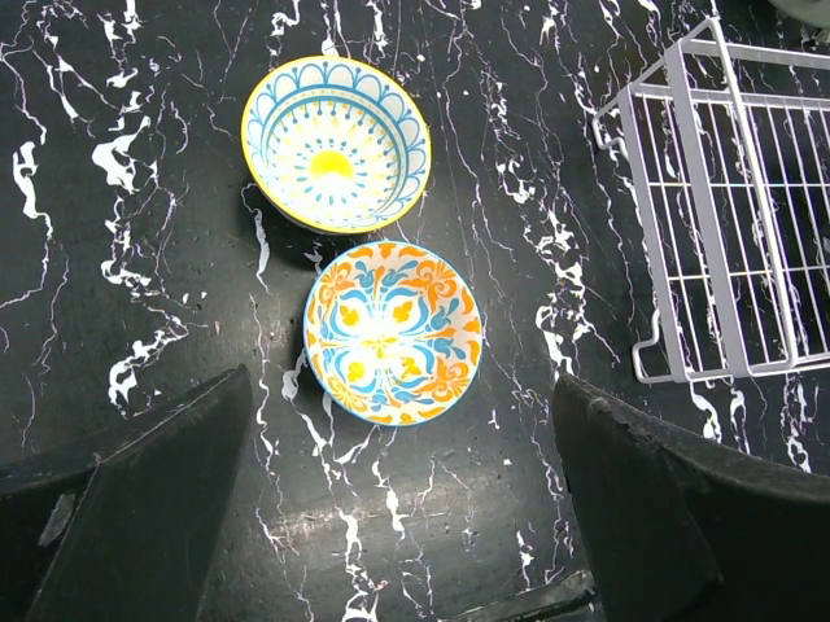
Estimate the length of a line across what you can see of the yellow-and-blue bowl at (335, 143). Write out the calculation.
Real span: about 12.2 cm
Edges: (241, 145), (431, 145)
Span in the image = 431 - 241 = 190 px
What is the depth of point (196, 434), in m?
0.110
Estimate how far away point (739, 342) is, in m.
0.350
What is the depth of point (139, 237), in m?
0.340
